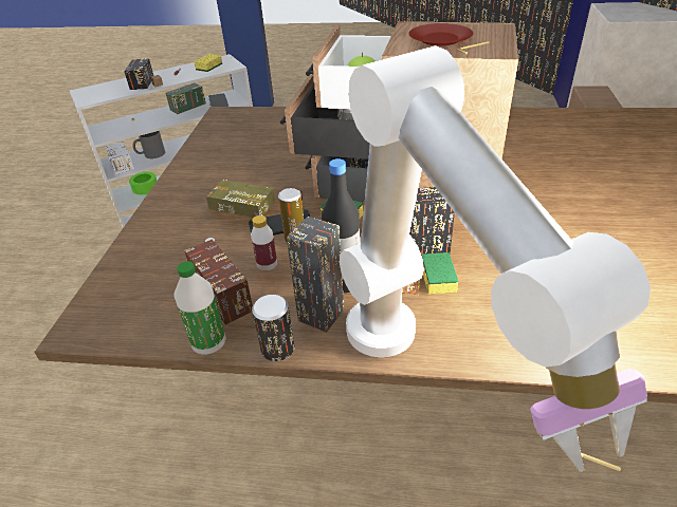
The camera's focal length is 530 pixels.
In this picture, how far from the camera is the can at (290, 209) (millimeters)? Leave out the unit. 1219
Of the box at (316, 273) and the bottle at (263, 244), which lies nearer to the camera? box
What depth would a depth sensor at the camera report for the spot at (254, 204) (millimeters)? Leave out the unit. 1359
